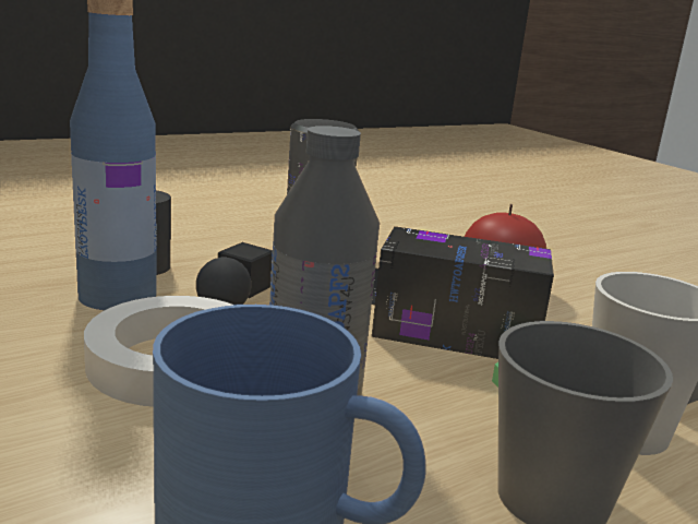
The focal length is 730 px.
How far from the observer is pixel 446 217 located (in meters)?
0.876

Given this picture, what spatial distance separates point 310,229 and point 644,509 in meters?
0.231

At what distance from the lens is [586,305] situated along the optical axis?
65.1cm

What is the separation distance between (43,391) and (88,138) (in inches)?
7.05

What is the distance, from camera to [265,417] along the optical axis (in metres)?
0.287

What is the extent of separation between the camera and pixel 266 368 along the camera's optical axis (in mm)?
378

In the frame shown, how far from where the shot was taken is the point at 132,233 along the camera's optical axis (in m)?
0.542

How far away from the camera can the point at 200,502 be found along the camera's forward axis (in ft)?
0.997

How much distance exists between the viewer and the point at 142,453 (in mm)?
394

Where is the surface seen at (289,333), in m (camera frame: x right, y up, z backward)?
(-0.030, -0.036, -0.369)

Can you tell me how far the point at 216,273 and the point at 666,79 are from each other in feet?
5.819

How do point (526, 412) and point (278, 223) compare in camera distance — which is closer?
point (526, 412)

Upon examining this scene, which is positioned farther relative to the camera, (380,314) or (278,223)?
(380,314)

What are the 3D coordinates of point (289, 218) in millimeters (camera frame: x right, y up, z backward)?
(-33, 24, -407)

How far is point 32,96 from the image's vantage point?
106.0 cm

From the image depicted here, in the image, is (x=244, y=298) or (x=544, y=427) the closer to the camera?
(x=544, y=427)

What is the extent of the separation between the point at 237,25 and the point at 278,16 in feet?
0.258
